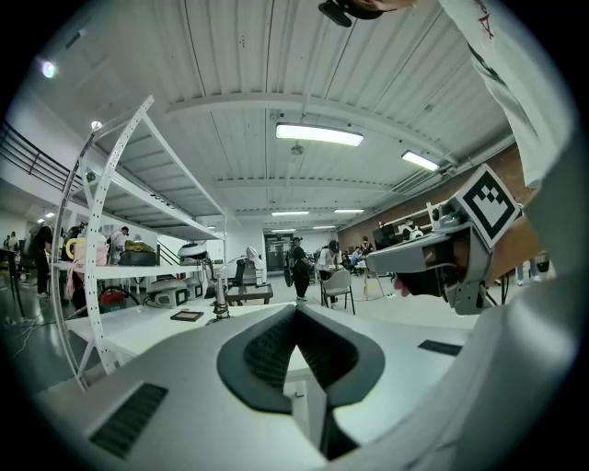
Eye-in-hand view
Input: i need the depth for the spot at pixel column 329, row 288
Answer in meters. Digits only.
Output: 2.00
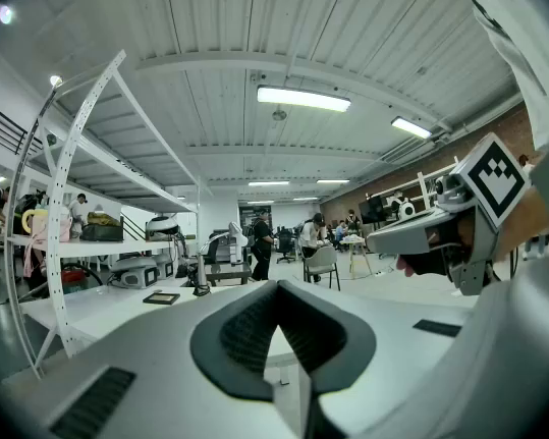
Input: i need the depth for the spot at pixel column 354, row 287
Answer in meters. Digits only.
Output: 2.24
